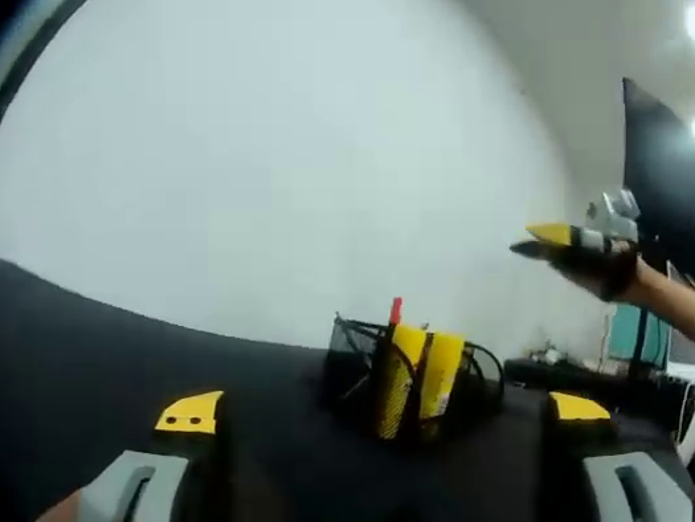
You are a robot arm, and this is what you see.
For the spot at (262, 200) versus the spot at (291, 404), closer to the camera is the spot at (291, 404).
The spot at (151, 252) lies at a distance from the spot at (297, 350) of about 320 millimetres.
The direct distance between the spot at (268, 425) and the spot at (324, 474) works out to 71 millimetres.
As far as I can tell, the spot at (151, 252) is 377 millimetres from the camera.
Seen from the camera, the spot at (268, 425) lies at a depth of 197 millimetres.
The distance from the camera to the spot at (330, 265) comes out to 578 millimetres.
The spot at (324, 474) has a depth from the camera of 147 millimetres.
